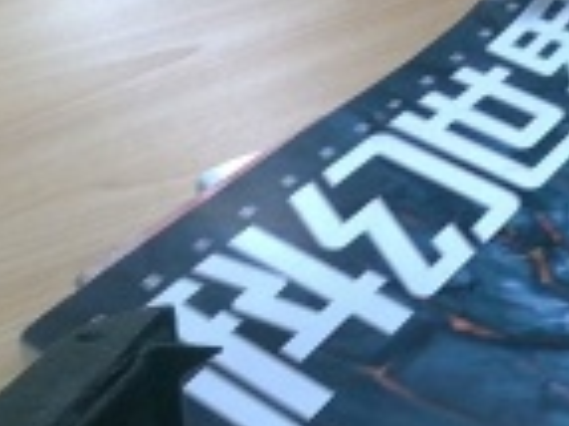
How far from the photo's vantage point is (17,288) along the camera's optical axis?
8.33 inches

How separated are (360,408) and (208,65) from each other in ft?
0.55

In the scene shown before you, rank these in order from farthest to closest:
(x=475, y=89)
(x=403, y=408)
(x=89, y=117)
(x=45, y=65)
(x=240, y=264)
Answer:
(x=45, y=65) > (x=89, y=117) > (x=475, y=89) > (x=240, y=264) > (x=403, y=408)

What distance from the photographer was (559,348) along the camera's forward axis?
0.496 feet

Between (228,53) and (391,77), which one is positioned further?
(228,53)

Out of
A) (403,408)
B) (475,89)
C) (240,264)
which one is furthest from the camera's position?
(475,89)

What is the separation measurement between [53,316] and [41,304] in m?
0.05

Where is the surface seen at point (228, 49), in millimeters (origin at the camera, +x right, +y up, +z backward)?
(-17, 53, -295)

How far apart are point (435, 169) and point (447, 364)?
58mm

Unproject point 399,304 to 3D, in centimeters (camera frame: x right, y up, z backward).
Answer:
(2.2, -1.7, -16.1)

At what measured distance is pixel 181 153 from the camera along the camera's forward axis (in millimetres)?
252

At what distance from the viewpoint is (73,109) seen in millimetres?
269

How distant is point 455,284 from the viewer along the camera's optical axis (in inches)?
6.49

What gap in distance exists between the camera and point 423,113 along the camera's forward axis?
210 millimetres

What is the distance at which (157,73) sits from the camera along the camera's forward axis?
0.28 metres

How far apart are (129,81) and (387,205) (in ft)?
0.41

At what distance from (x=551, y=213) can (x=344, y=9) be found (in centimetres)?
15.8

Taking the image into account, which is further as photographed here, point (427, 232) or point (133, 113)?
point (133, 113)

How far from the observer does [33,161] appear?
250 millimetres

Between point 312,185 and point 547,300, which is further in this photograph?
point 312,185

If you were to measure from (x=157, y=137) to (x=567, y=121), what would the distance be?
0.12 meters

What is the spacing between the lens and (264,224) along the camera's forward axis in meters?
0.18

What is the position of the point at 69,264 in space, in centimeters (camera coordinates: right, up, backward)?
(-5.0, -1.3, -21.8)
